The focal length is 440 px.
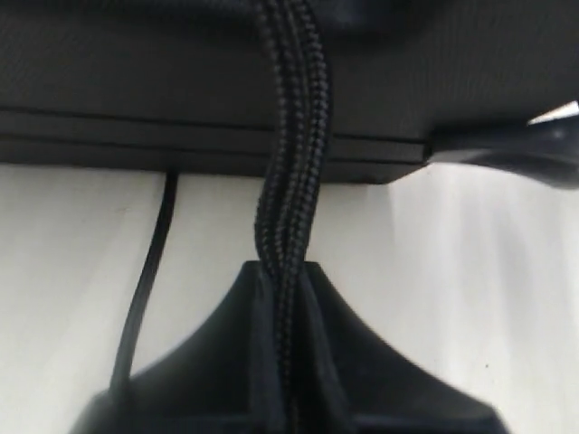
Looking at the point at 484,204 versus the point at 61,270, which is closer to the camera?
the point at 61,270

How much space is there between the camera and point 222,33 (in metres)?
0.111

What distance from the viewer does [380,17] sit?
0.106m

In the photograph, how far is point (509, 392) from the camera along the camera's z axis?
0.777 feet

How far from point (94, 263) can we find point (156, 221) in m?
0.038

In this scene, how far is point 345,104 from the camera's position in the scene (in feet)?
0.495

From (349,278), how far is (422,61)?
0.517ft

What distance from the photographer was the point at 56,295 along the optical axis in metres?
0.221

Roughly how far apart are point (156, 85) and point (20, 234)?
0.145 m

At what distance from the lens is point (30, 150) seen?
220 millimetres

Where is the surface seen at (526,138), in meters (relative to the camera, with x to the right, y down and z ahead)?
(0.089, -0.022, 0.167)

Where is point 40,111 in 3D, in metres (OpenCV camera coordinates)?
(-0.092, -0.032, 0.167)

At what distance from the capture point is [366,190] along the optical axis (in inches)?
11.42

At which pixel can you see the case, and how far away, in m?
[137,73], 0.133 m

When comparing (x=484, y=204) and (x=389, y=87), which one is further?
(x=484, y=204)

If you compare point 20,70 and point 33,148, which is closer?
point 20,70

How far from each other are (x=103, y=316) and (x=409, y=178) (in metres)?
0.204

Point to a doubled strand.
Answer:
(288, 177)

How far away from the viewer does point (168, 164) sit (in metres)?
0.243
